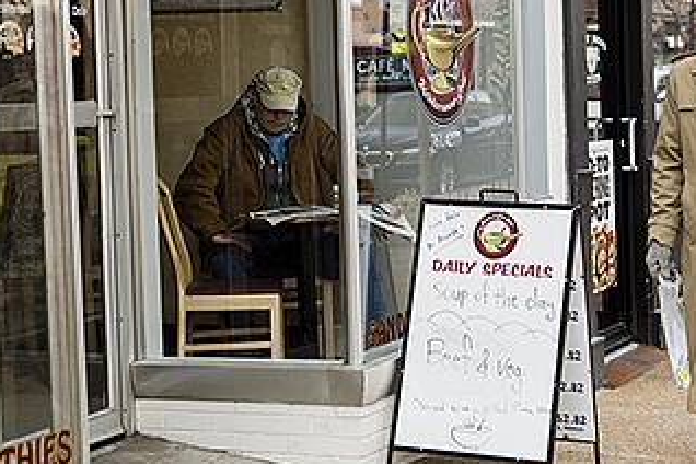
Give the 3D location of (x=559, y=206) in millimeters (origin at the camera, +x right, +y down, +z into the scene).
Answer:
(789, -93, 6990)

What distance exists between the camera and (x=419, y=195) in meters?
7.81

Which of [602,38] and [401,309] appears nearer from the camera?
[401,309]

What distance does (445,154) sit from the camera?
26.3 ft

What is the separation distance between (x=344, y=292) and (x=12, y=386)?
2.21 m

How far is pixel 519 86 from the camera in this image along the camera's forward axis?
8.64 meters

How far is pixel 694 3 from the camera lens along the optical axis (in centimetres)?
1108

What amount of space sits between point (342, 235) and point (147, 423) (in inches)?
43.6

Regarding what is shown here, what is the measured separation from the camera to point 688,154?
662 cm

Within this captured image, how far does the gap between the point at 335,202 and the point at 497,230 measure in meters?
0.65

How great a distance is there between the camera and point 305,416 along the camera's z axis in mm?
7216

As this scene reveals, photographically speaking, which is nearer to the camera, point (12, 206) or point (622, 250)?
point (12, 206)

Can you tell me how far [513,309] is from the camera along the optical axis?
704 cm

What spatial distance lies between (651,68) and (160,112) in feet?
10.9

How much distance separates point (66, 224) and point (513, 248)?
225cm

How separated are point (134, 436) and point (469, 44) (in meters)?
2.25

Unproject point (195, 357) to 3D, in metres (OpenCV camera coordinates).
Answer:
(-0.61, 0.50, 7.58)

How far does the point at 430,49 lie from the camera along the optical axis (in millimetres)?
7880

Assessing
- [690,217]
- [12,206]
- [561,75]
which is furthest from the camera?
[561,75]

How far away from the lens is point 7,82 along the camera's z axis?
518 cm

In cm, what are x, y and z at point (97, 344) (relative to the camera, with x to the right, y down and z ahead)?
(-98, 44, 748)

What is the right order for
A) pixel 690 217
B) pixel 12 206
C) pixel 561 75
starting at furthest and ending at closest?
1. pixel 561 75
2. pixel 690 217
3. pixel 12 206
